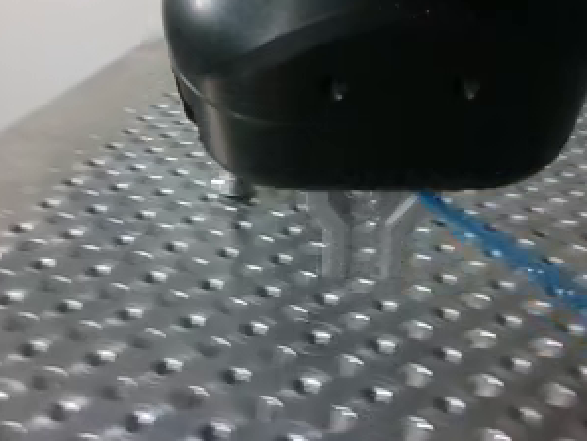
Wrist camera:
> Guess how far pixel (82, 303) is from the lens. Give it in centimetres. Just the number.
19.6
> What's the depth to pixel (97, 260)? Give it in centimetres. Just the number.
21.8
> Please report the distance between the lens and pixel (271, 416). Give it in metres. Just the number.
0.158
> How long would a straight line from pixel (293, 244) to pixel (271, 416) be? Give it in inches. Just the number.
3.3
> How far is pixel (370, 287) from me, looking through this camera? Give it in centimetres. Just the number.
20.7
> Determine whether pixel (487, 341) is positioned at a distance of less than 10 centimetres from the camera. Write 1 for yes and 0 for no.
0
